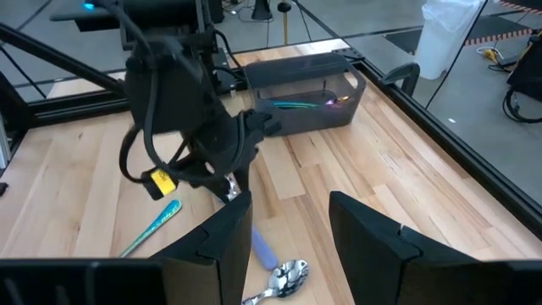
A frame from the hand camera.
<question>At what distance from the camera does pixel 502,235 appear?</question>
<answer>Estimated at 34.7 cm.</answer>
<question>Out of pixel 334,72 and pixel 249,274, which is closer in?</question>
<answer>That's pixel 249,274.</answer>
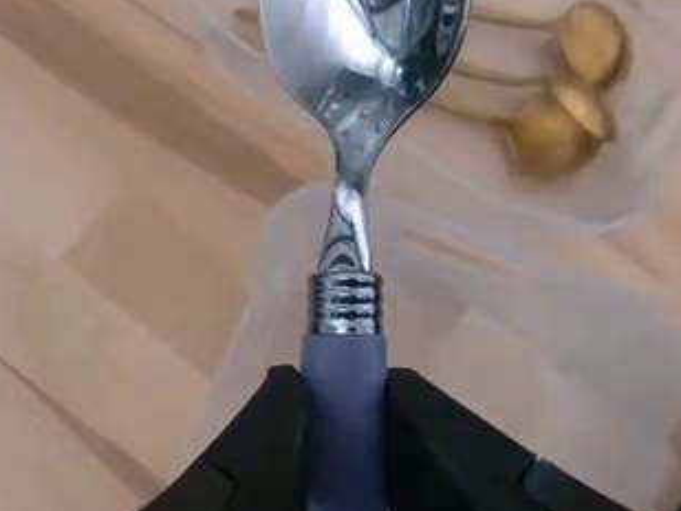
<question>At what distance from the camera does pixel 563,203 appear?</question>
<answer>Estimated at 32.1 cm.</answer>
<question>Out of pixel 278,150 and pixel 386,452, which is closer in?</question>
<answer>That's pixel 386,452.</answer>
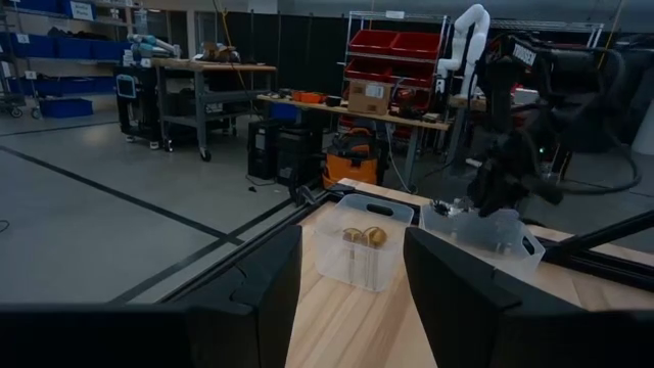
<question>At what distance from the camera does pixel 295,130 appear?</question>
<answer>Estimated at 308.8 cm.</answer>
<question>Out of pixel 61,318 and pixel 59,179, which is closer in?</question>
<answer>That's pixel 61,318.</answer>
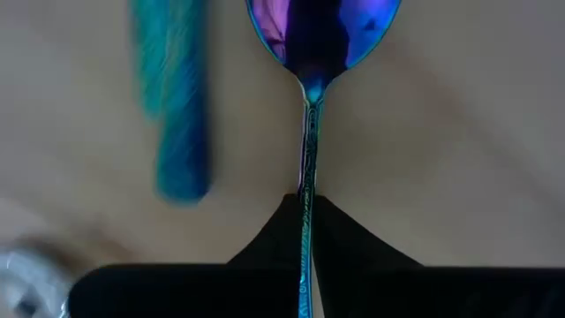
<question>At what distance from the camera does pixel 220,245 appear?</question>
<answer>Estimated at 12.4 cm.</answer>
<question>Out of pixel 213,64 and pixel 163,238, which is closer in?</question>
<answer>That's pixel 213,64.</answer>
